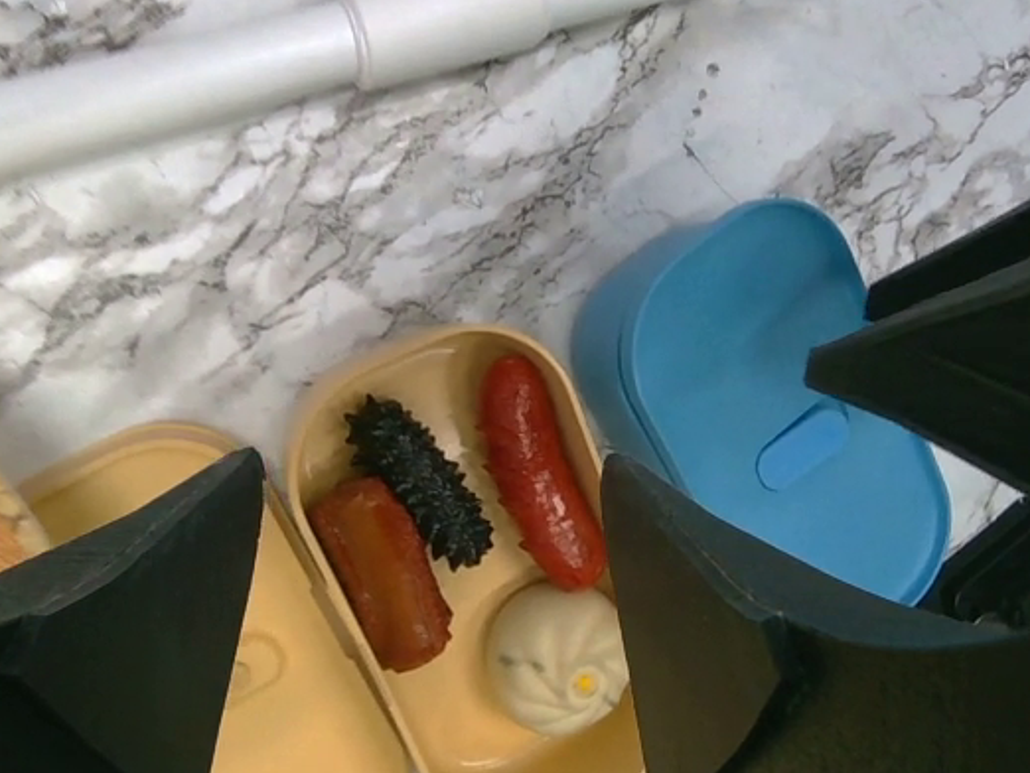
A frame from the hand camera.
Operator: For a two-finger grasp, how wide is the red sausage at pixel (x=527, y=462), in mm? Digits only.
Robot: 27
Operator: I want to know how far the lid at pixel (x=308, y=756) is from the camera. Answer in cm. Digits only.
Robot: 28.7
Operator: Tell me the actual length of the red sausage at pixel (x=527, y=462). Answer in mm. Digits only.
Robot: 89
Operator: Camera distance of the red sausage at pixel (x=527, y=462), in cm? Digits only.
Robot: 27.6
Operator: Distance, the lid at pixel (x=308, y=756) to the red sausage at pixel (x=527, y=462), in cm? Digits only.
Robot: 13.8
